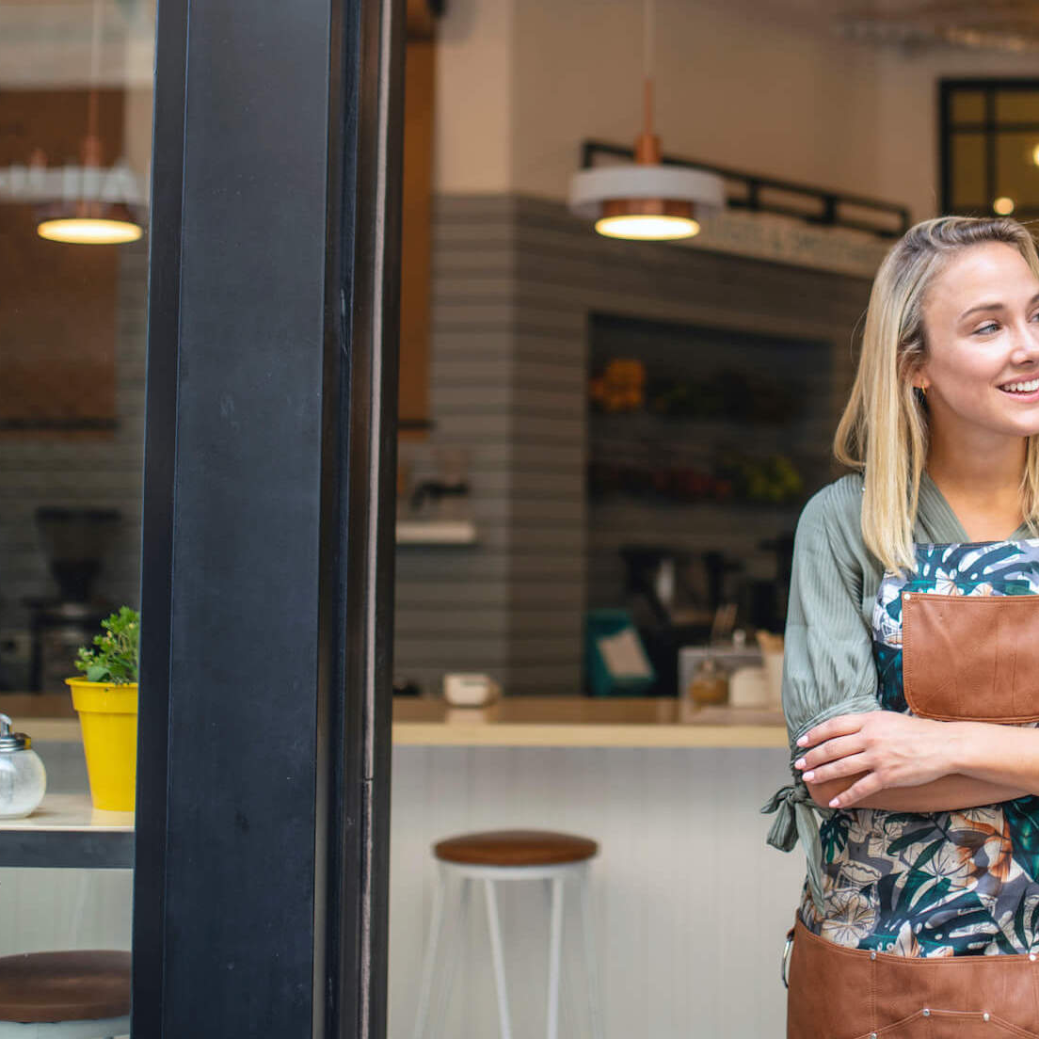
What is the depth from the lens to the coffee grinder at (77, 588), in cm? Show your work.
Opposite edges: (71, 507), (57, 691)
Actual size across the line of sight ~ 39.5 cm
Size in the image = sqrt((71 - 57)**2 + (691 - 507)**2) = 185 px
Focal length ~ 1490 px
Depth = focal length * actual size / size in the image = 1490 * 39.5 / 185 = 318.1 cm
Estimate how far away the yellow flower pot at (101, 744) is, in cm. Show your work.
Opposite edges: (102, 682), (99, 810)
Actual size across the line of sight ~ 16.7 cm
Size in the image = sqrt((102 - 99)**2 + (810 - 682)**2) = 128 px
Depth = focal length * actual size / size in the image = 1490 * 16.7 / 128 = 194.4 cm
